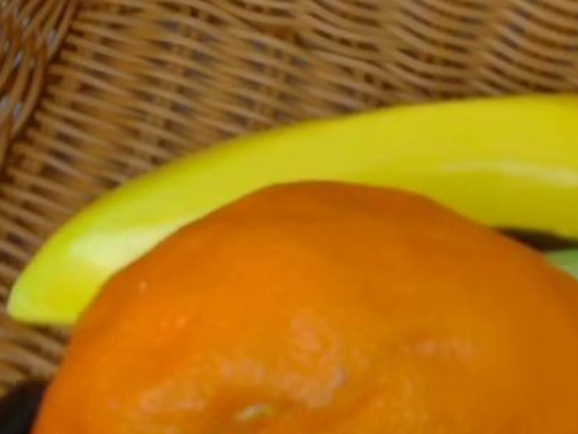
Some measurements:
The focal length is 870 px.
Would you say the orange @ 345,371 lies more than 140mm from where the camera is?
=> No
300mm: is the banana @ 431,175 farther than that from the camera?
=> No
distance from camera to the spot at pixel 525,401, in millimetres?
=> Estimated at 83mm.
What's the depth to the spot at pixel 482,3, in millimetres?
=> Approximately 205mm.
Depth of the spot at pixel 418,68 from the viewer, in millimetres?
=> About 226mm.
